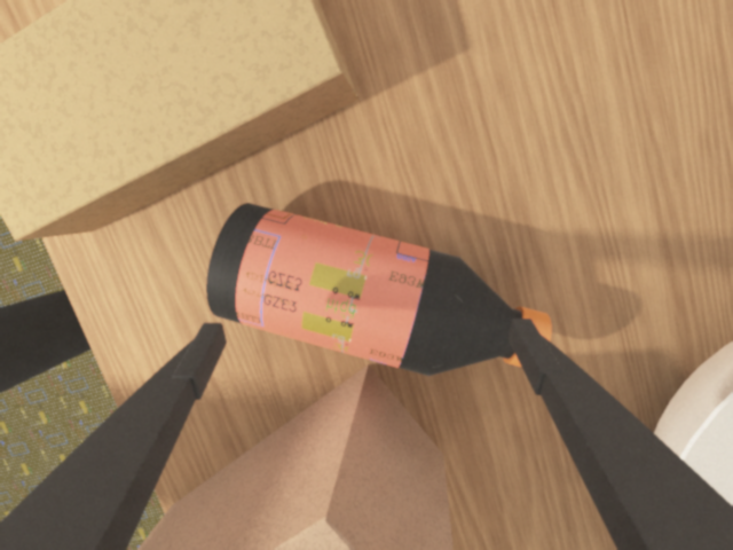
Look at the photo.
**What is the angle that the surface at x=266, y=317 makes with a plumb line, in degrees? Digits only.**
58

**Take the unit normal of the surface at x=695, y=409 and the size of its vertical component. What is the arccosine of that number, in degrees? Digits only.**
75

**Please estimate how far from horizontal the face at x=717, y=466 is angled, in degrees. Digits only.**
0

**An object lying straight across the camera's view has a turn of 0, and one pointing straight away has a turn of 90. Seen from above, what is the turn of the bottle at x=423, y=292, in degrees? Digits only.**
14

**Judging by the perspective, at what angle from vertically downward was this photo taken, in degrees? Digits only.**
14

